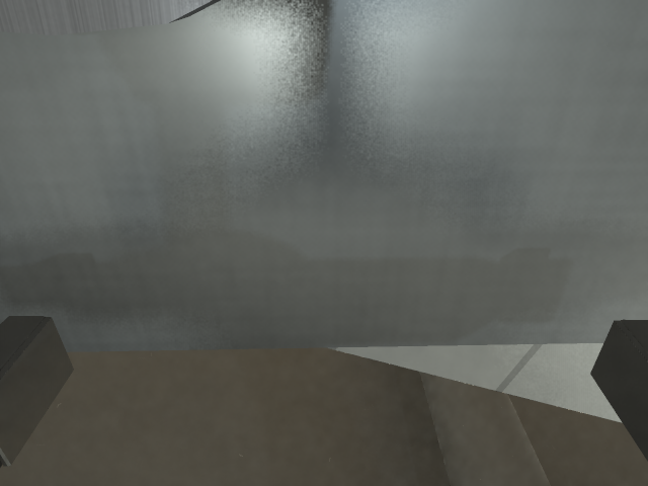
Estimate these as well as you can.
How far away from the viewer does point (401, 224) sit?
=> 111 mm
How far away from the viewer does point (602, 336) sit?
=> 133 mm
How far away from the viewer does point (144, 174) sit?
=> 102 mm
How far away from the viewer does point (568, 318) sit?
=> 129 mm
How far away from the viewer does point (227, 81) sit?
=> 92 mm
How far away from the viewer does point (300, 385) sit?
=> 550 mm
